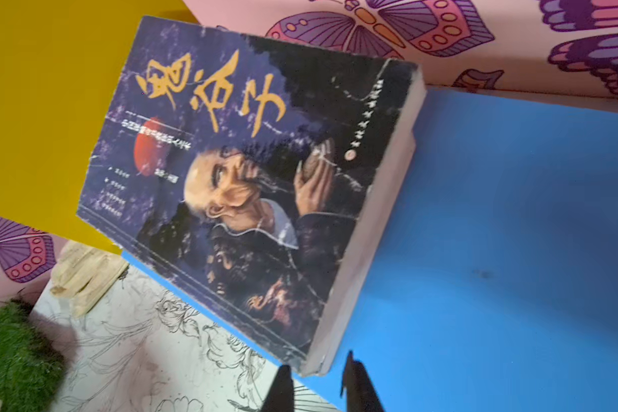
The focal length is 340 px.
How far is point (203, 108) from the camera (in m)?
0.214
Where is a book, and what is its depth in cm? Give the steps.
Pixel: (254, 148)
Opposite edges: (195, 302), (293, 43)
Size in the image = √((293 - 195)² + (302 - 43)²) = 277 px
Physical size ≈ 14.4 cm
Depth = focal length · physical size / size in the image = 340 · 14.4 / 277 = 17.7 cm
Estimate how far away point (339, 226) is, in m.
0.155
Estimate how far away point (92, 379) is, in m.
0.434
